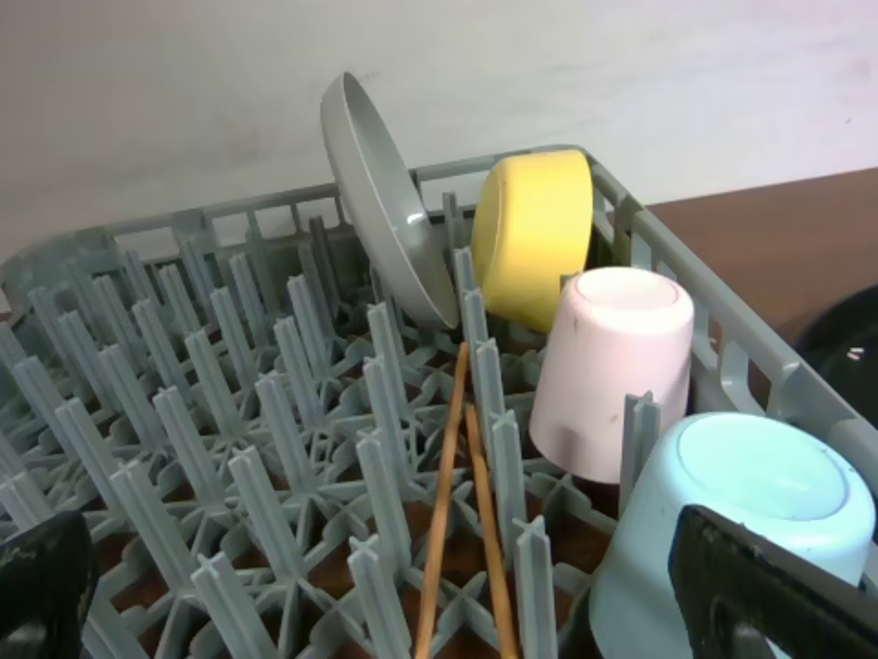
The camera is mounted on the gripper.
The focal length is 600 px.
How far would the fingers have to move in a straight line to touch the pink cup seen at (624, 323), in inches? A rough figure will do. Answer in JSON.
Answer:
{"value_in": 7}
